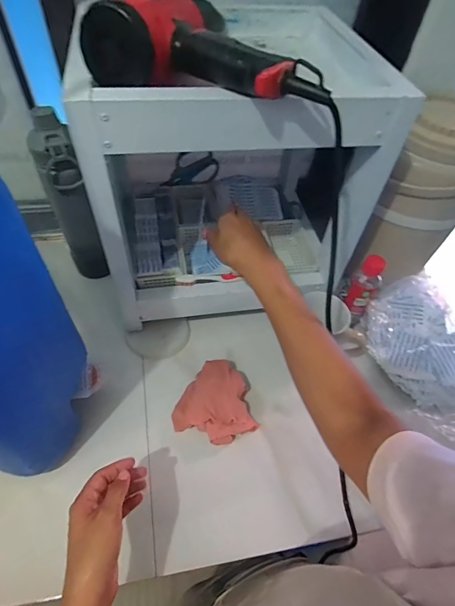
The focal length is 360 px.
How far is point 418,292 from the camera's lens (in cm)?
64.2

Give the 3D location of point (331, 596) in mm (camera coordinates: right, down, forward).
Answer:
(79, 224, 257)

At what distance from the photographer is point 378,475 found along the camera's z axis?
0.958 ft

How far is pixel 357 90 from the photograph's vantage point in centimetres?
43.0

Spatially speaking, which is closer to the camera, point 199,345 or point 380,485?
point 380,485

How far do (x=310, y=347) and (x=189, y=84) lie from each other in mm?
293

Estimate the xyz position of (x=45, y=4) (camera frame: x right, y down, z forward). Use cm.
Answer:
(-22.9, -37.3, 47.2)

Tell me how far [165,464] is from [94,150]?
39.7 centimetres

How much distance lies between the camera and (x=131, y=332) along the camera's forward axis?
593 mm

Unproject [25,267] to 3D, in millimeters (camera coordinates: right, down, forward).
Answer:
(-168, -28, 297)

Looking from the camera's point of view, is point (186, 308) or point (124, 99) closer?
point (124, 99)

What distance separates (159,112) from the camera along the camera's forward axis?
35.8 cm

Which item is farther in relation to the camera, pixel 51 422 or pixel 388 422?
pixel 51 422

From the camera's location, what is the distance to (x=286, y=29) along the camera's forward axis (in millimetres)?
575

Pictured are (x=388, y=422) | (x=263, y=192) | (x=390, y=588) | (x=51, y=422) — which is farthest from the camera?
(x=263, y=192)

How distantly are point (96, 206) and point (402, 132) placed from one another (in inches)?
13.78

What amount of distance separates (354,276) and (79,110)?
1.473 ft

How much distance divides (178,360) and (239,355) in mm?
103

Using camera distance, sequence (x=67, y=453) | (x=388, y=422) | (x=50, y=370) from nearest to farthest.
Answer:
(x=388, y=422) → (x=50, y=370) → (x=67, y=453)

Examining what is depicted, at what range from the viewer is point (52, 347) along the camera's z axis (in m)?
0.366

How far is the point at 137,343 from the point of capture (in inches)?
23.05

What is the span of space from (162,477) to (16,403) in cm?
22.5

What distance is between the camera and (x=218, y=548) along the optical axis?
0.439 meters
